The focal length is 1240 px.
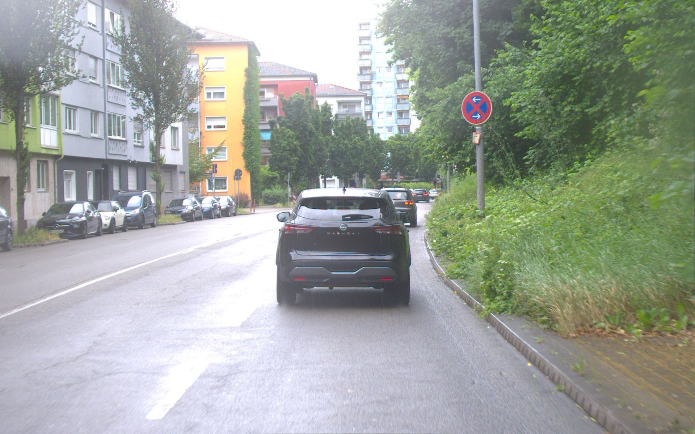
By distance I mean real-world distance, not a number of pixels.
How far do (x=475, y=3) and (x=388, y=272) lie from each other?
22.6m

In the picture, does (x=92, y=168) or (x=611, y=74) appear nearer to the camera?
(x=611, y=74)

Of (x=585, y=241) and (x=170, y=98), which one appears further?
(x=170, y=98)

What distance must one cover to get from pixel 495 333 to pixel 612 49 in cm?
1276

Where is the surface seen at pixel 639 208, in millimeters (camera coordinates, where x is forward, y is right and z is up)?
(16449, 3899, 61)

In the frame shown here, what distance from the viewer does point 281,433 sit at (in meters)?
8.14

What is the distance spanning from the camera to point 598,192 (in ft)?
68.4

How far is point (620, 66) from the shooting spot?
2648 centimetres

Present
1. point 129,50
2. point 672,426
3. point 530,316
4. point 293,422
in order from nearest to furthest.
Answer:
point 672,426, point 293,422, point 530,316, point 129,50

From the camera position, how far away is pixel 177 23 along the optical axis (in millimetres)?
64869

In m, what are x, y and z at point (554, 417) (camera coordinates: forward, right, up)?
(8.68, 1.46, -1.42)

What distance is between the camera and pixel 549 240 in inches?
590

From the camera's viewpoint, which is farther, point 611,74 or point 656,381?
point 611,74

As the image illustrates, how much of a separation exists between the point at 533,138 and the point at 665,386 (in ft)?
78.2

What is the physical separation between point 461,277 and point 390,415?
11833mm

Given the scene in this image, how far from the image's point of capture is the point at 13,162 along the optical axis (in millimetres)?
52077

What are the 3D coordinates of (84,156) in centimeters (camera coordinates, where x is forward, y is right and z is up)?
(6339, -1333, 284)

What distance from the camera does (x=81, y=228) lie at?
1816 inches

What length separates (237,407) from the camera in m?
9.12

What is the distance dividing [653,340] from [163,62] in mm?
54340

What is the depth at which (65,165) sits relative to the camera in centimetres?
5986

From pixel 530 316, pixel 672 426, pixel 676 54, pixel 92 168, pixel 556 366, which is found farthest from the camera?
pixel 92 168

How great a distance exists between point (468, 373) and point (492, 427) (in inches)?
94.5
